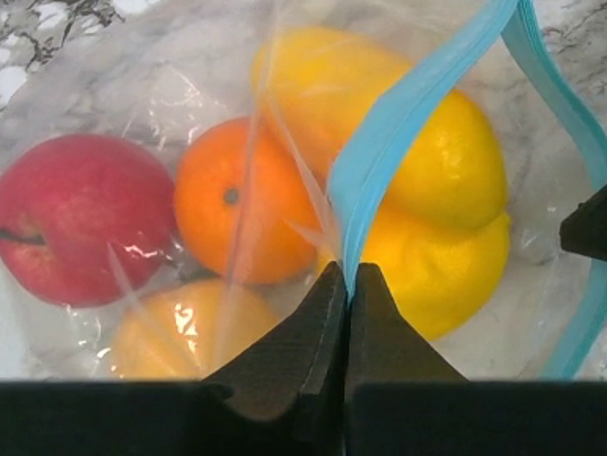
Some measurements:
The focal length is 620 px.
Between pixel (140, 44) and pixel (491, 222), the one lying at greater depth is pixel (140, 44).
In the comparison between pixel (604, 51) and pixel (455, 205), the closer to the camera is pixel (455, 205).
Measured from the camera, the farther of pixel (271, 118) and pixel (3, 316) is pixel (3, 316).
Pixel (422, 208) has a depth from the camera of 22 centimeters.
